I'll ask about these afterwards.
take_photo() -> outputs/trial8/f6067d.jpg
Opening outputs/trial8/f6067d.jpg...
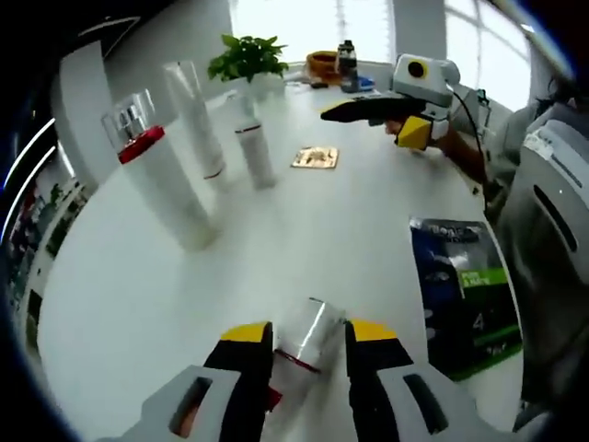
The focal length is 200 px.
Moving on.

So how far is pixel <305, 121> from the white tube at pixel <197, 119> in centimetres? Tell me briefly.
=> Looks like 29.7 centimeters.
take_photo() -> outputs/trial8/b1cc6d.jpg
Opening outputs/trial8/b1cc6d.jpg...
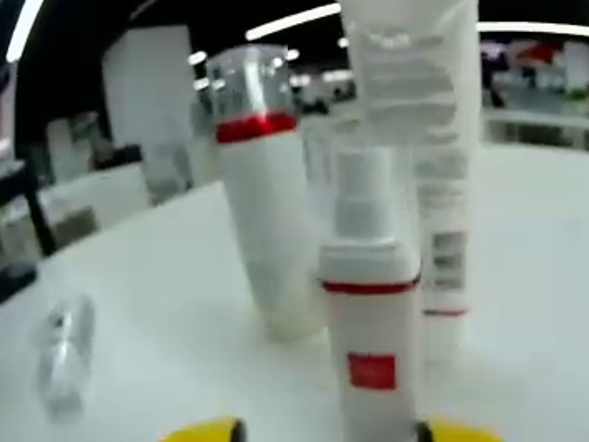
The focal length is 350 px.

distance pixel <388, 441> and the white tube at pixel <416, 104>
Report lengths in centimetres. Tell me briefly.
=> I'd say 13.0 centimeters.
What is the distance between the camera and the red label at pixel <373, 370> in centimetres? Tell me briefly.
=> Close to 9.9 centimeters.
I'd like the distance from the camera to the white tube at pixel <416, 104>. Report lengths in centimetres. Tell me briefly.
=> About 12.7 centimeters from the camera.
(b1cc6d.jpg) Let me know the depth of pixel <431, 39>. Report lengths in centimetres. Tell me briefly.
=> It's 11.7 centimeters away.
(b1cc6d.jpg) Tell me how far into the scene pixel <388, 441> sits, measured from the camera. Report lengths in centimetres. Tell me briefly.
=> Estimated at 10.9 centimeters.
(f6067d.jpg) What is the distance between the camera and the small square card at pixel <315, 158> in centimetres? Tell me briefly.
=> Maybe 27.8 centimeters.
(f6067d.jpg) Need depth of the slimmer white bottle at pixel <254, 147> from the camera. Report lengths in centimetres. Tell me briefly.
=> 19.8 centimeters, roughly.
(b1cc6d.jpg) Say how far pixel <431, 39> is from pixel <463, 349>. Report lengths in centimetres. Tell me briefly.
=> Best guess: 15.4 centimeters.
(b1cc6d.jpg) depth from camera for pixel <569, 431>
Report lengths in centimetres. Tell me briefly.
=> The camera is 9.7 centimeters from pixel <569, 431>.
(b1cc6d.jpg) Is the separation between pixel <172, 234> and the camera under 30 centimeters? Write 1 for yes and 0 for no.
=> 0
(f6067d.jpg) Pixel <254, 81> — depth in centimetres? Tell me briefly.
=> 61.7 centimeters, roughly.
